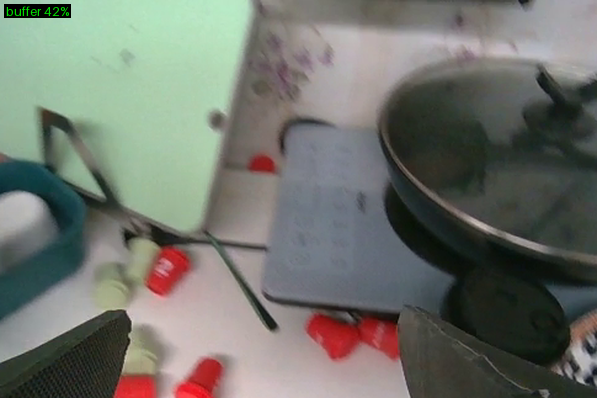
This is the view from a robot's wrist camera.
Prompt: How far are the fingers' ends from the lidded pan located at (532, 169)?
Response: ~39.6 cm

